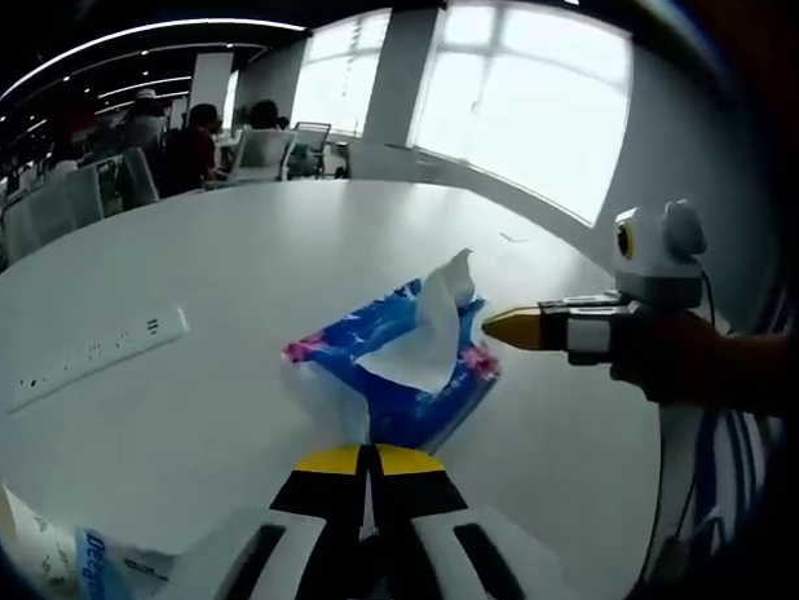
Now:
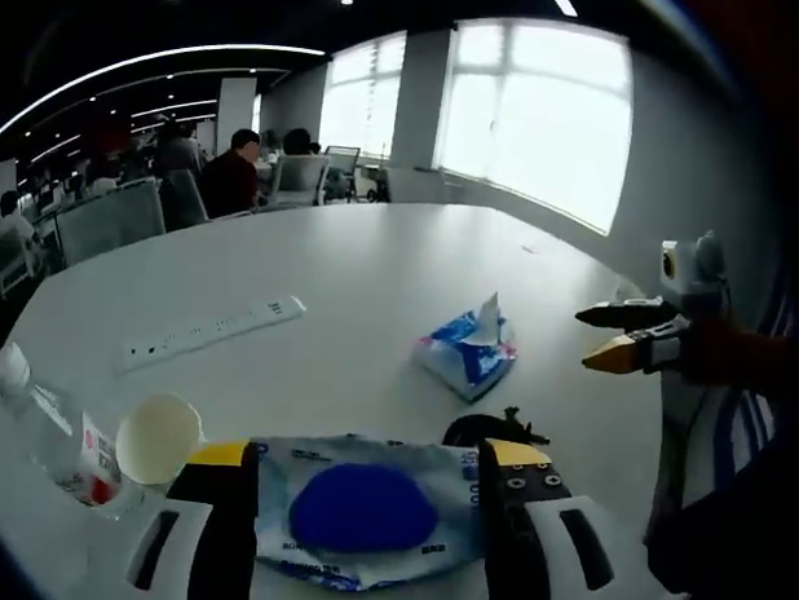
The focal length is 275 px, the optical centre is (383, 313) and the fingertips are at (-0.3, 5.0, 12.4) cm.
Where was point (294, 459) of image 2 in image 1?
[130, 571]
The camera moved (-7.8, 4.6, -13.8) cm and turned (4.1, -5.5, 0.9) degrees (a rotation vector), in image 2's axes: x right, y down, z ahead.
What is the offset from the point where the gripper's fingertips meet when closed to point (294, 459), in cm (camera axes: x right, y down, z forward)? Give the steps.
In image 1: (130, 571)
Lens distortion: too large to triangulate
Depth by eye ≈ 20.3 cm
Right of the camera ≈ -7.6 cm
Down from the camera ≈ 12.5 cm
From the fingertips = (right, down, depth) − fingertips = (-7.6, 12.5, 20.3) − (-0.3, 5.0, 12.4) = (-7.3, 7.5, 7.9) cm
Is that point where the fingertips would close? no
